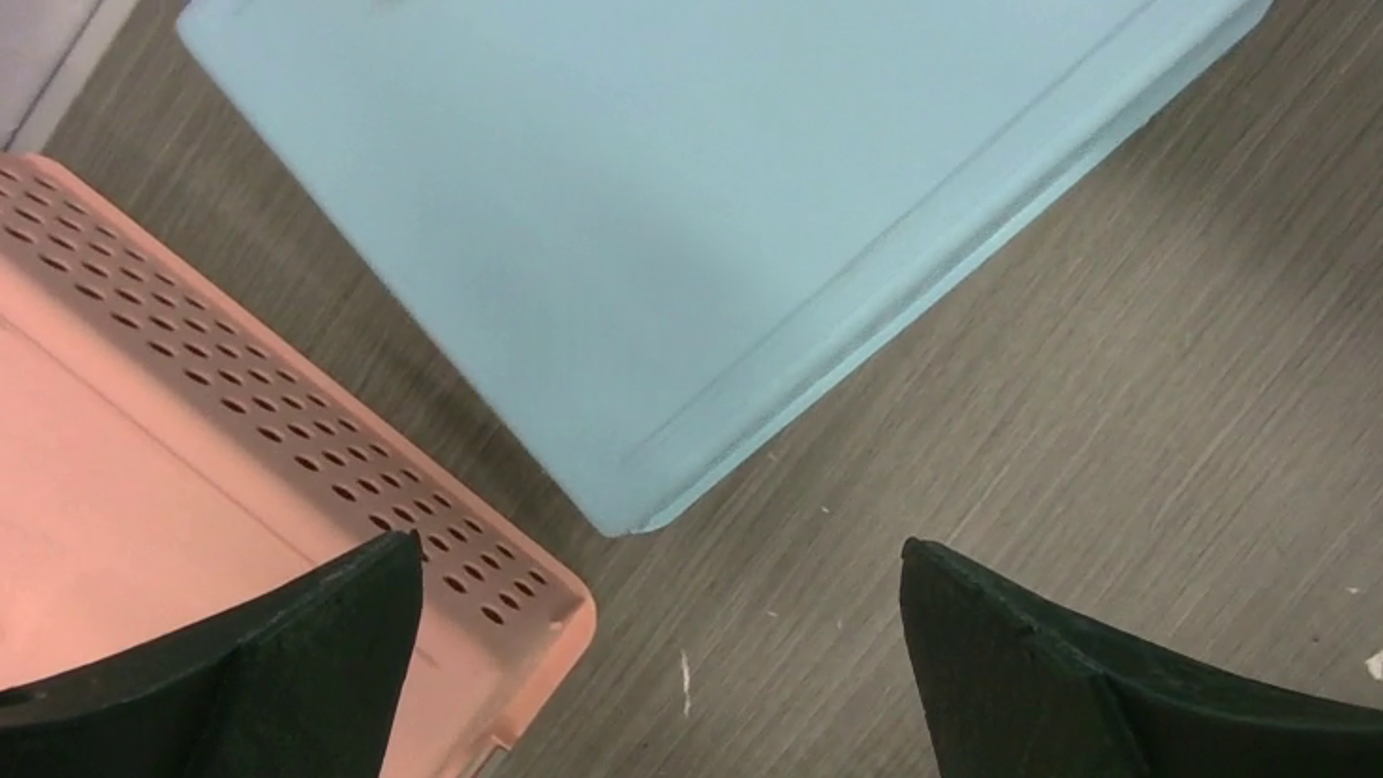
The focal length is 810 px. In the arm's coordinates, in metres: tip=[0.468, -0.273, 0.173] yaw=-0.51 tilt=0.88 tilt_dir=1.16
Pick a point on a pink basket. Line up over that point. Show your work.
Pink basket: pixel (102, 489)
Where the gripper would land: (712, 505)
Gap right in the image ≈ -0.170 m
Gap up in the image ≈ 0.008 m
Image right, in the arm's axes = (cos(yaw), sin(yaw)) = (cos(-0.51), sin(-0.51)) = (0.873, -0.488)
Image up, in the arm's axes = (-sin(yaw), cos(yaw)) = (0.488, 0.873)
Move = gap right × image right + gap up × image up = -0.170 × (0.873, -0.488) + 0.008 × (0.488, 0.873) = (-0.145, 0.090) m
Goal = tip + move = (0.468, -0.273) + (-0.145, 0.090) = (0.323, -0.183) m
Distance to move = √((-0.145)² + 0.090²) = 0.171 m
Lined up before the move (within 0.02 m)? 0.171 ≥ 0.02, so no
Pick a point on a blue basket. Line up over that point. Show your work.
Blue basket: pixel (684, 207)
Where the gripper would land: (712, 505)
Gap right in the image ≈ -0.002 m
Gap up in the image ≈ 0.083 m
Image right, in the arm's axes = (cos(yaw), sin(yaw)) = (cos(-0.51), sin(-0.51)) = (0.873, -0.488)
Image up, in the arm's axes = (-sin(yaw), cos(yaw)) = (0.488, 0.873)
Move = gap right × image right + gap up × image up = -0.002 × (0.873, -0.488) + 0.083 × (0.488, 0.873) = (0.039, 0.073) m
Goal = tip + move = (0.468, -0.273) + (0.039, 0.073) = (0.507, -0.200) m
Distance to move = √(0.039² + 0.073²) = 0.083 m
Lined up before the move (within 0.02 m)? 0.083 ≥ 0.02, so no
